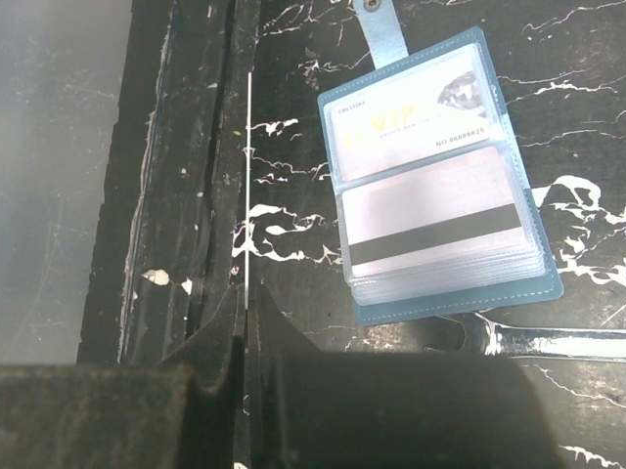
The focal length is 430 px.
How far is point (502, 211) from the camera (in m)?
0.21
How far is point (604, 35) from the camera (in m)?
0.22
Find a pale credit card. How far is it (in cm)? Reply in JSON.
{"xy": [413, 116], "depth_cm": 24.9}
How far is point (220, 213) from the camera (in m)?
0.33
